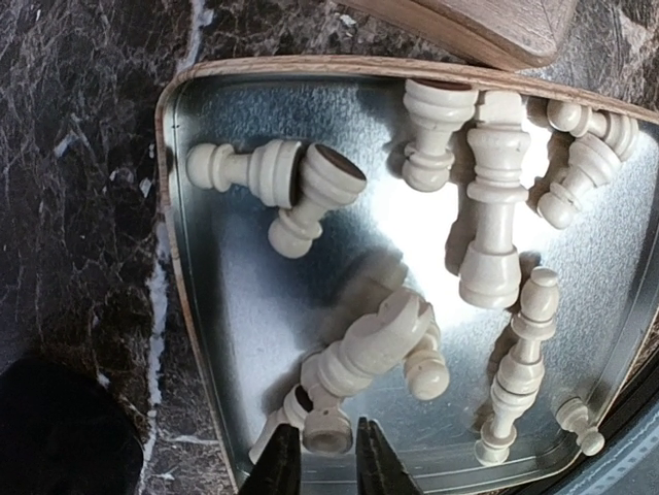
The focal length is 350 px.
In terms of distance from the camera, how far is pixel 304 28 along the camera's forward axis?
0.075 metres

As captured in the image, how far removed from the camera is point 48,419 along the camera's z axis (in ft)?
0.309

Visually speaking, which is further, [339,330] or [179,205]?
[339,330]

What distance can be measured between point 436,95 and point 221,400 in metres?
0.117

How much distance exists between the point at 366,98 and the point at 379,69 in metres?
0.014

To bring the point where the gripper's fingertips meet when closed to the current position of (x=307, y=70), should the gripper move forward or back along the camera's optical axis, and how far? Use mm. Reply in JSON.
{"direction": "back", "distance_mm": 26}

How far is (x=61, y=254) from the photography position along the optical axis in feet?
0.328

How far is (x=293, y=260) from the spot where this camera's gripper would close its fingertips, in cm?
5.2

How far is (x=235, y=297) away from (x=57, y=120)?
0.262 feet

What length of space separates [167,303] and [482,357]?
0.108 meters

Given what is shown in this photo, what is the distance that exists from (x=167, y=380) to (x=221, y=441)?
32mm

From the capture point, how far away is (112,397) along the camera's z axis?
0.413 ft

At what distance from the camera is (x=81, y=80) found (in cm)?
7.9

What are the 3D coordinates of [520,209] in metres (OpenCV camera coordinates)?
(0.058, -0.011, 0.091)

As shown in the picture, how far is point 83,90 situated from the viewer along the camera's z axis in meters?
0.080

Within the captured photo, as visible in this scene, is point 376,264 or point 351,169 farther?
point 376,264

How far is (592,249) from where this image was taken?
0.311 ft

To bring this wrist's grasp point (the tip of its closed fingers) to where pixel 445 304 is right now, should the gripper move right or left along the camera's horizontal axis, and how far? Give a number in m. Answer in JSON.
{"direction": "right", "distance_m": 0.036}

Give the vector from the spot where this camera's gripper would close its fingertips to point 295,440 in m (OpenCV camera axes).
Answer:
(-0.009, -0.004, -0.009)

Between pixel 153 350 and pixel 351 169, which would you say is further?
pixel 153 350

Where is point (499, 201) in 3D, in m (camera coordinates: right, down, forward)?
(0.043, -0.011, 0.076)

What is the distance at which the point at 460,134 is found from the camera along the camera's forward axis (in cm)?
8.2

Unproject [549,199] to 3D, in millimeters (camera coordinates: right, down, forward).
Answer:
(63, -14, 83)

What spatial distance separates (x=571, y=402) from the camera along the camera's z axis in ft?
0.400

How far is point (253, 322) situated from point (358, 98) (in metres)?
0.071
